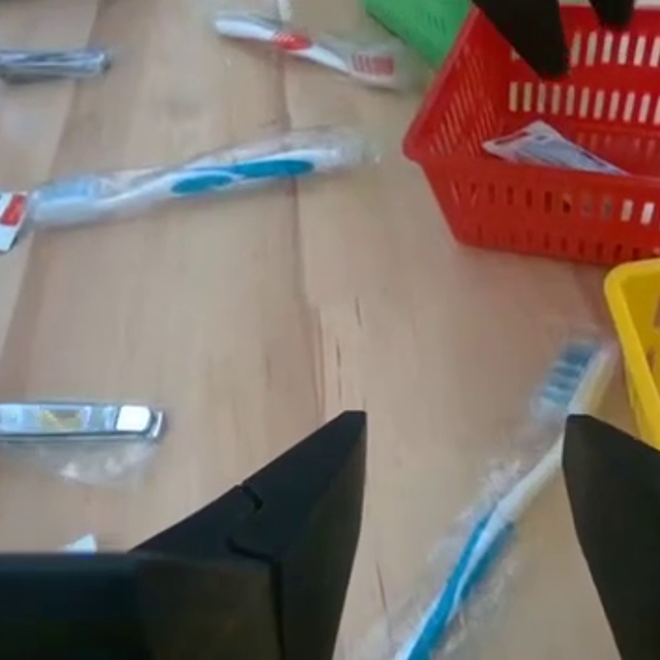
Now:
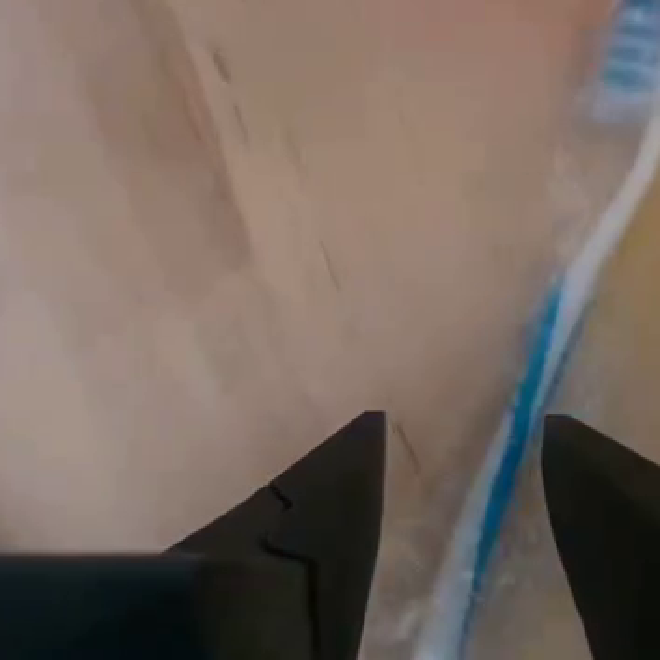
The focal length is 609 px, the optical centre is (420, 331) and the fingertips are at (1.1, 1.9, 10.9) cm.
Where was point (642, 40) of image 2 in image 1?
[566, 377]
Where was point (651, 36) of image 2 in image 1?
[571, 375]
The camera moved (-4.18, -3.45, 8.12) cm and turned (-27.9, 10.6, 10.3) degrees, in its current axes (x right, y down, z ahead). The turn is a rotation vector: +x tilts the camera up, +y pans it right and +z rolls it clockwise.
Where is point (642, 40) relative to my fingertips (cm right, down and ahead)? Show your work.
In image 1: (566, 377)
Lens distortion: small
Without the rotation = (566, 377) rotated by (27.9, -10.6, -10.3) degrees = (435, 50)
Disparity in x = 435 − 642 = -207 px
Pixels from centre = 435 − 420 = 15 px
Depth = (focal length × move right − pixels from centre × move ahead) ÷ disparity = (609 × (-4.18) − 15 × 8.12) ÷ (-207) = (-2545.62 − 121.8) ÷ (-207) = -2667.42 ÷ (-207) = 12.9 cm
Right of the camera = (x − centre x) × depth ÷ focal length = (642 − 420) × 12.9 ÷ 609 = 4.7 cm
Down from the camera = (y − centre y) × depth ÷ focal length = (40 − 331) × 12.9 ÷ 609 = -6.2 cm
Offset = (right, down, depth) − fingertips = (4.7, -6.2, 12.9) − (1.1, 1.9, 10.9) = (3.6, -8.1, 2.0) cm
Is that point where the fingertips would close? no
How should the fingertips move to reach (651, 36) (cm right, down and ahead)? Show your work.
In image 1: (571, 375)
Lens distortion: small
Without the rotation = (571, 375) rotated by (27.9, -10.6, -10.3) degrees = (440, 47)
Disparity in x = 440 − 651 = -211 px
Pixels from centre = 440 − 420 = 20 px
Depth = (focal length × move right − pixels from centre × move ahead) ÷ disparity = (609 × (-4.18) − 20 × 8.12) ÷ (-211) = (-2545.62 − 162.4) ÷ (-211) = -2708.02 ÷ (-211) = 12.8 cm
Right of the camera = (x − centre x) × depth ÷ focal length = (651 − 420) × 12.8 ÷ 609 = 4.9 cm
Down from the camera = (y − centre y) × depth ÷ focal length = (36 − 331) × 12.8 ÷ 609 = -6.2 cm
Offset = (right, down, depth) − fingertips = (4.9, -6.2, 12.8) − (1.1, 1.9, 10.9) = (3.8, -8.1, 1.9) cm
Is that point where the fingertips would close? no
